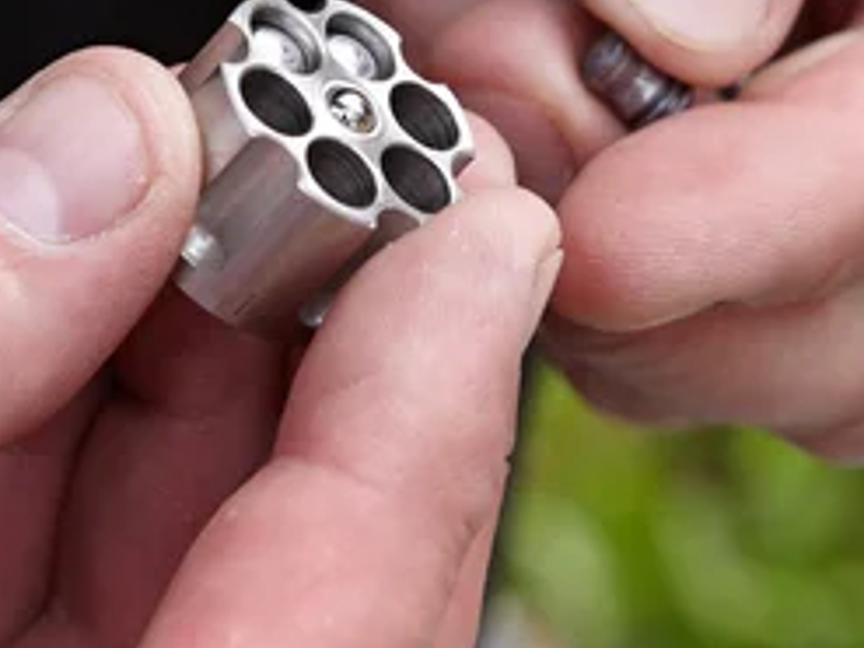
Between the point at (830, 359) and the point at (376, 92), the nearer to the camera turns out to be the point at (376, 92).
The 3D distance between the point at (148, 239) and the metal revolver cylinder seen at (309, 159) comes to 2.1 centimeters.
Looking through the camera, the metal revolver cylinder seen at (309, 159) is about 29.4 centimeters away.
The distance between the lens and the point at (236, 590) is 26.8 centimeters.
The point at (148, 239) is at a depth of 27.8 centimeters.
